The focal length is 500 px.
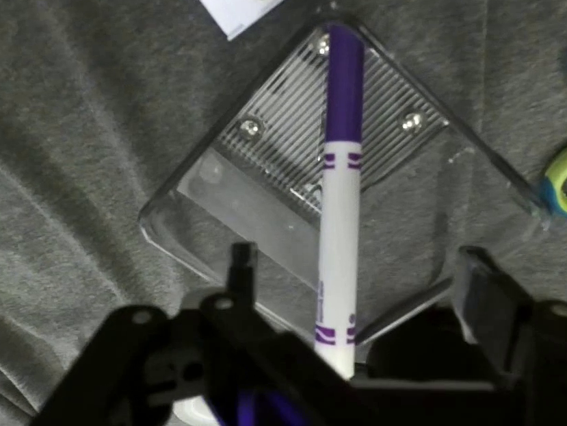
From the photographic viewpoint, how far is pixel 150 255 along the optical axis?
286 millimetres

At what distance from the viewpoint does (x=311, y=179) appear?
0.817 feet

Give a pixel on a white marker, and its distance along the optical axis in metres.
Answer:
(341, 196), 0.193 metres

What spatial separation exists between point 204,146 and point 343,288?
0.101 metres

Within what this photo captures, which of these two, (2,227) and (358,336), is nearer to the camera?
(2,227)

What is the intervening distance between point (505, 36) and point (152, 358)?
189 millimetres

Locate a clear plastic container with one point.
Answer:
[190,260]

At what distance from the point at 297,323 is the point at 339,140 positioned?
153mm

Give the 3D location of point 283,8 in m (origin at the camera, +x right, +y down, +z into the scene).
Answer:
(0.000, -0.083, 0.206)

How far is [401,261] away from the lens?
10.94 inches

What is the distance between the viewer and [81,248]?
0.277m

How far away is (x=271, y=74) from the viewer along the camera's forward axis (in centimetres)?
22.1

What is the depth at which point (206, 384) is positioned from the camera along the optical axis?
4.63 inches

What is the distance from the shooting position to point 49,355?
0.329m

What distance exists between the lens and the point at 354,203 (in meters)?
0.194

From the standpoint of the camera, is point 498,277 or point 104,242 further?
point 104,242

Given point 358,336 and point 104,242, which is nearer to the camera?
point 104,242

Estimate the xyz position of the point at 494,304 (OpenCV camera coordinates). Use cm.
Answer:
(5.8, 2.5, 14.1)

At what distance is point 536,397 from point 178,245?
0.220 m
